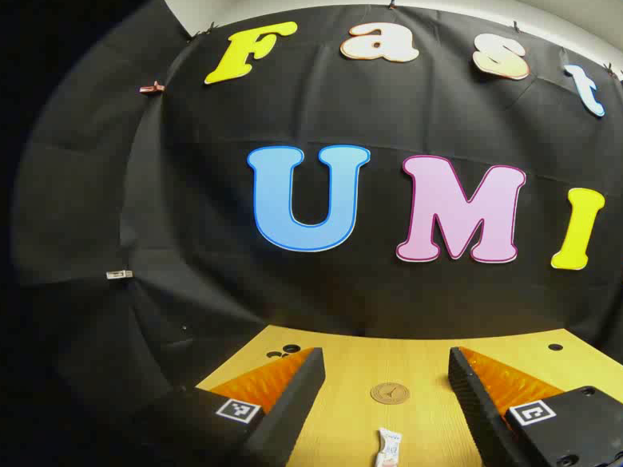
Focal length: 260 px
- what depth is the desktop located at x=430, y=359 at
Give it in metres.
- 0.556 m
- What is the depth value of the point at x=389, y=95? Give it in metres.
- 0.591 m
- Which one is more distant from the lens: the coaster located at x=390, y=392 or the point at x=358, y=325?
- the point at x=358, y=325
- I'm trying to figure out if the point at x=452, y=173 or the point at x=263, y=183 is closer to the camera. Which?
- the point at x=452, y=173
